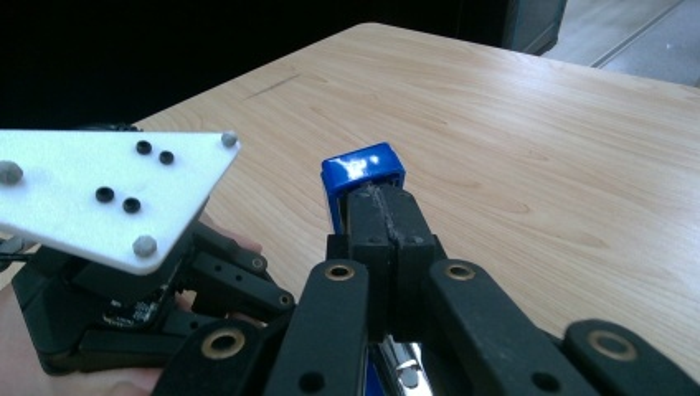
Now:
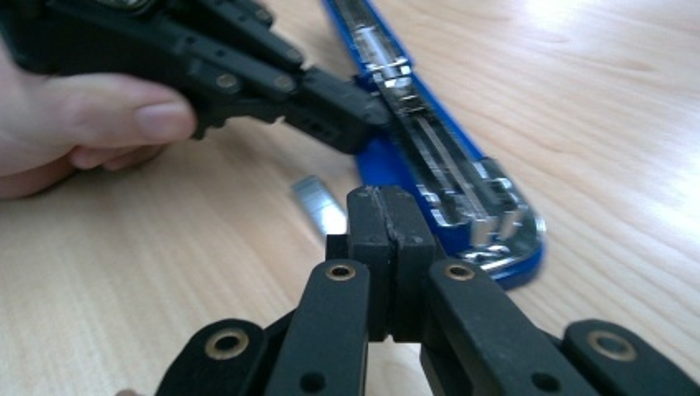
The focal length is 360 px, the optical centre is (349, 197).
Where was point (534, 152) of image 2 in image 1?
hidden
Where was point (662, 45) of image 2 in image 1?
[615, 217]
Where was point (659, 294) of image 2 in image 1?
out of view
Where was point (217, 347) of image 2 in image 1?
on the gripper
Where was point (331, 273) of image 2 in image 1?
on the gripper
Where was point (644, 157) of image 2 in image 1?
hidden
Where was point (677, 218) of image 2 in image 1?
out of view
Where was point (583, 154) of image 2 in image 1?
hidden
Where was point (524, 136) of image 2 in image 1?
hidden
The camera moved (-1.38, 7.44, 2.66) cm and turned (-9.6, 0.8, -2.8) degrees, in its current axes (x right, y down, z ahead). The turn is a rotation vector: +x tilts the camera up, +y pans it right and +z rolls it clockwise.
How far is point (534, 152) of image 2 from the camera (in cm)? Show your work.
In image 1: hidden, so can't triangulate
Depth ≈ 17.4 cm
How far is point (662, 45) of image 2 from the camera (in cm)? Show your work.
In image 1: (615, 217)
Lens distortion: small
With the camera's turn undone = (615, 217) rotated by (9.6, -0.8, 2.8) degrees = (608, 169)
Disparity in y = 169 - 45 = 124 px
Pixels from centre = 169 - 197 = -28 px
Depth = (focal length · move down - pixels from centre · move ahead) / disparity = (360 · 7.44 - (-28) · 2.66) / 124 = (2678.4 - (-74.48)) / 124 = 2752.88 / 124 = 22.2 cm
